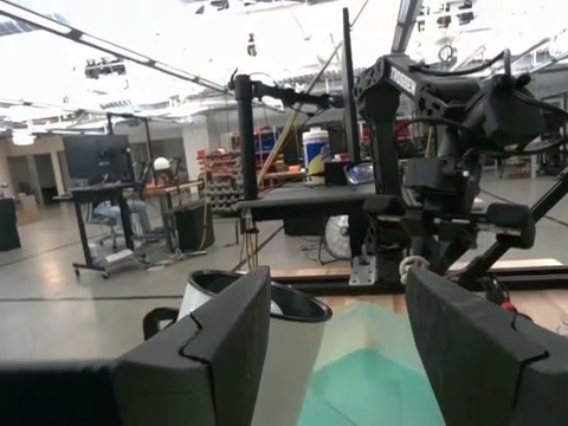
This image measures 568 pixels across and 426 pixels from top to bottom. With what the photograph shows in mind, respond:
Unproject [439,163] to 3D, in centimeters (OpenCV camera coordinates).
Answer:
(16.7, -5.3, 40.2)

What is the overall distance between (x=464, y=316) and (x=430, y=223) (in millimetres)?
368

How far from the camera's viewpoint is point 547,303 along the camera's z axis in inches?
23.73

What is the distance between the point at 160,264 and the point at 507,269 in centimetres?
336.6

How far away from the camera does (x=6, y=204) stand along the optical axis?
14.991ft

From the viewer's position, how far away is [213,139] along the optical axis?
490.8cm

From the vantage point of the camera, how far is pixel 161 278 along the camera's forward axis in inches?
128.67

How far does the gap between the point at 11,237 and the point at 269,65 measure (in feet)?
11.954

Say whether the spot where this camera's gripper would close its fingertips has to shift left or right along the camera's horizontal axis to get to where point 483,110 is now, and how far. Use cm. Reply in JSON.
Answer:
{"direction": "right", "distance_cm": 18.6}

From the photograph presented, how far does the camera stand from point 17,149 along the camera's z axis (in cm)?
499.0

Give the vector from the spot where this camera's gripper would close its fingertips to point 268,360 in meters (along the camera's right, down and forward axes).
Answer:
(-0.026, 0.071, 0.129)

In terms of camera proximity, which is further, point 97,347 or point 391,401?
point 97,347

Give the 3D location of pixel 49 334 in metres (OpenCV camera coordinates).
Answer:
(-1.485, 0.770, 2.487)

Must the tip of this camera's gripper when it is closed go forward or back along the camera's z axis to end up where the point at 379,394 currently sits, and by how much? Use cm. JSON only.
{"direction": "forward", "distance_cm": 28.8}

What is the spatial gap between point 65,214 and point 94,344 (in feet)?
11.962

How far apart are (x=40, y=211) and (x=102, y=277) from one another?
232.3 centimetres

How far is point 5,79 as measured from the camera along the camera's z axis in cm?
448.8

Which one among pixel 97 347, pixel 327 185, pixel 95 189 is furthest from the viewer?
pixel 95 189

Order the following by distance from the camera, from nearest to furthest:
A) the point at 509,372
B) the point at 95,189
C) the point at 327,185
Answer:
the point at 509,372, the point at 327,185, the point at 95,189

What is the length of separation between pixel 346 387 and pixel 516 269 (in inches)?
18.92

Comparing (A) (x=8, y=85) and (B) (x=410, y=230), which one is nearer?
(B) (x=410, y=230)

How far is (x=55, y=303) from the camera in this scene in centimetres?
300.6

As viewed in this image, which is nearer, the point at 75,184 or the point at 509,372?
the point at 509,372

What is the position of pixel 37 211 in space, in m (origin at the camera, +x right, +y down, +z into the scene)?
(-3.183, -0.022, 5.103)

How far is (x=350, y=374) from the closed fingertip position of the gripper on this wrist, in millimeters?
390

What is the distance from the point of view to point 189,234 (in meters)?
3.835

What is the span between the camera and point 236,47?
177.50 inches
